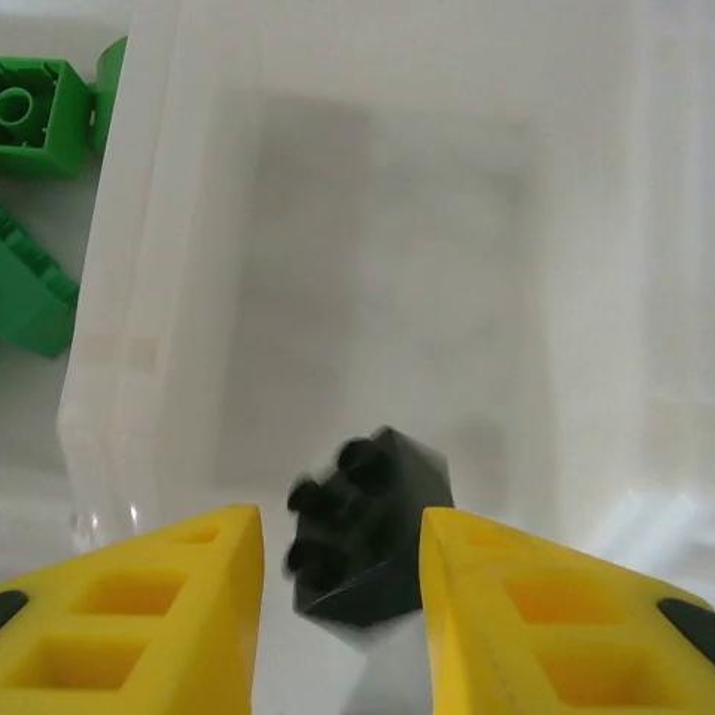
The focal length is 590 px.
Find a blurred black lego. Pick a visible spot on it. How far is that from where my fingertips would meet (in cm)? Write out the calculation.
Where the fingertips would meet: at (343, 536), depth ≈ 9.5 cm
Blurred black lego: at (377, 522), depth ≈ 11.2 cm
Forward = object depth - fingertip depth = 11.2 - 9.5 = 1.7 cm
Right of the fingertips ≈ 0.7 cm
Down from the fingertips ≈ 0.2 cm
Distance = √(forward² + right² + down²) = √(1.7² + 0.7² + 0.2²) = 1.8 cm
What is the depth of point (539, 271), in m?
0.196
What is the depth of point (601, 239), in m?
0.155
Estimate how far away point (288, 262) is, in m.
0.207
